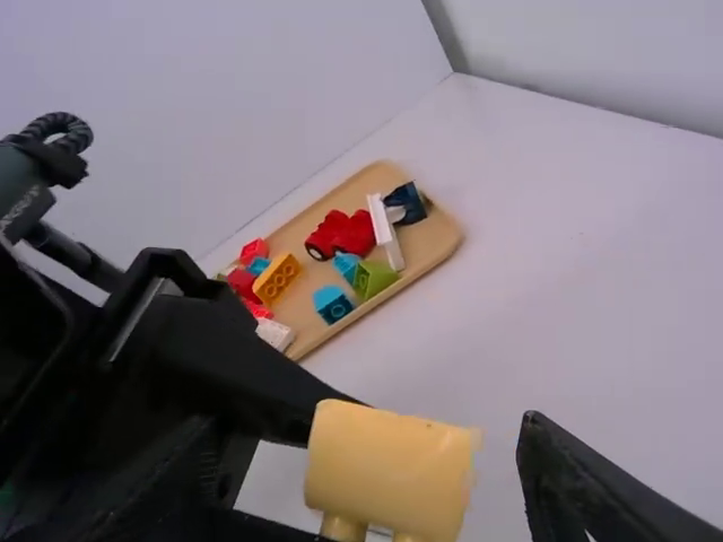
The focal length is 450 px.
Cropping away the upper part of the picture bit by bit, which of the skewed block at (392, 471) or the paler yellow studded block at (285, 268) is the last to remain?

the skewed block

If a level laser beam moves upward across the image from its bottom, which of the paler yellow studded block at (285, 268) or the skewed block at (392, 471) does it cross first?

the skewed block

